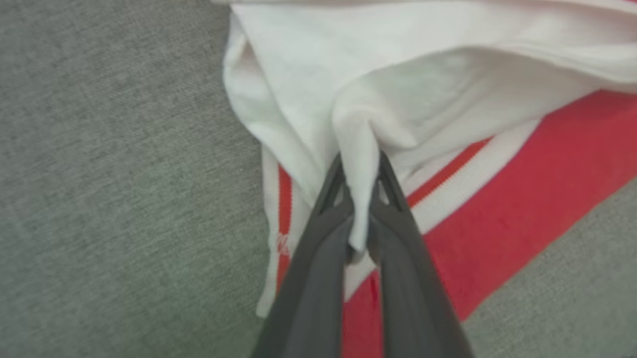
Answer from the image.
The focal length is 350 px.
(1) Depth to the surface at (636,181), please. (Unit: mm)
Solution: Approximately 123mm.
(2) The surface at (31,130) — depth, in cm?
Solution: Approximately 10.8cm.
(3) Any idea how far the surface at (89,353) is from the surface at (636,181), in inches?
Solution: Approximately 7.8in.
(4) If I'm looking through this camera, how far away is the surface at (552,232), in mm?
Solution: Approximately 120mm.
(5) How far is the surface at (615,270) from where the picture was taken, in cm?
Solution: Approximately 12.5cm.
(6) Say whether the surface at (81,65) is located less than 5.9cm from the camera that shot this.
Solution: No.
